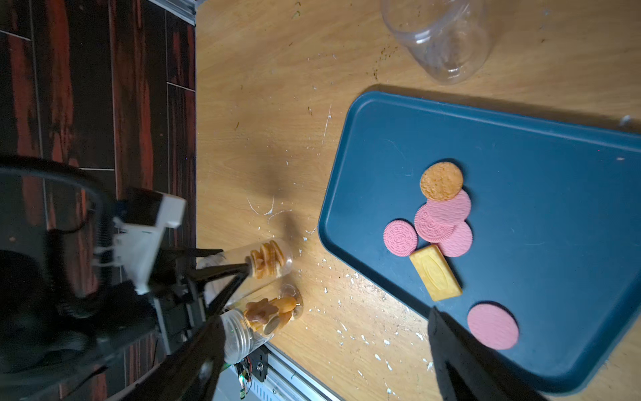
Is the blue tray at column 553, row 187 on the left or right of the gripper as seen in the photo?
Hmm, right.
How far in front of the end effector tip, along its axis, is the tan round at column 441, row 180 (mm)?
167 mm more.
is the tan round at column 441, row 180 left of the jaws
no
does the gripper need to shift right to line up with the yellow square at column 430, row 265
yes
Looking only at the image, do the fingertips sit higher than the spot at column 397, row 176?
No.
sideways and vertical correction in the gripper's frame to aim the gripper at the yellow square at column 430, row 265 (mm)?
It's 119 mm right and 88 mm down in the gripper's frame.
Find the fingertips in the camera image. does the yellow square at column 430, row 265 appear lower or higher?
In the camera image, the yellow square at column 430, row 265 appears higher than the fingertips.
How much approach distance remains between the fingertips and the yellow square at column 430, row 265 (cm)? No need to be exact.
13 cm forward.
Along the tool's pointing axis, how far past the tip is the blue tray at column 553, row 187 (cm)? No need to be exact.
The blue tray at column 553, row 187: 12 cm.
